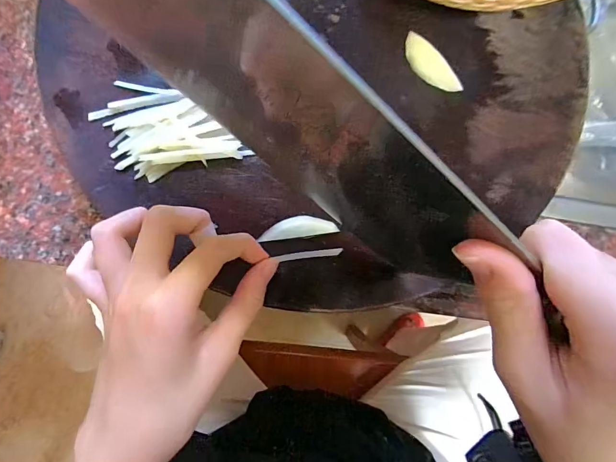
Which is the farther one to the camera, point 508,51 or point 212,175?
point 508,51

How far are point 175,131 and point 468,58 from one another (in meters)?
0.19

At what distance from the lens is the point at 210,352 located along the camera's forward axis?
0.17 m

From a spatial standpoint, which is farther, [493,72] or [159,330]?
[493,72]

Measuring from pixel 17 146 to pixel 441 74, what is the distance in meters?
0.29

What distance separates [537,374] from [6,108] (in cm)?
33.7

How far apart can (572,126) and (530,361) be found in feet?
0.61

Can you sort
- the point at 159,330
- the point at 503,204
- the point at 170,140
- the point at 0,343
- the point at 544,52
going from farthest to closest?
the point at 0,343, the point at 544,52, the point at 503,204, the point at 170,140, the point at 159,330

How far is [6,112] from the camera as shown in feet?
0.79

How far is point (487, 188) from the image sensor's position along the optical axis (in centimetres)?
23.5

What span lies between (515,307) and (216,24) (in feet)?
0.70

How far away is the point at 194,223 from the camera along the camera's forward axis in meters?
0.18

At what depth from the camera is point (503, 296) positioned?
0.408 ft

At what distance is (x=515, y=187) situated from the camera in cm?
23.6

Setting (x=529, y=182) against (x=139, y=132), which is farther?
(x=529, y=182)

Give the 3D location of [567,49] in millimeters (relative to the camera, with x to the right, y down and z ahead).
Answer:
(171, -120, 258)

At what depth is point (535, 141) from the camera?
0.24 meters

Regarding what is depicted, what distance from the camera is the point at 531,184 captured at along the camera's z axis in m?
0.24

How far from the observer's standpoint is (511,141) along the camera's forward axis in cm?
23.9

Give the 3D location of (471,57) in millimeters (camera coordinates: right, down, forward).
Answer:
(104, -112, 247)

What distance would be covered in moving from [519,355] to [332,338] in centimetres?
87.2

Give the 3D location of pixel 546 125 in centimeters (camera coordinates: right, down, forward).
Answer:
(14.8, -6.6, 24.4)

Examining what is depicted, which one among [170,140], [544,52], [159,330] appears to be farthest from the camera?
[544,52]
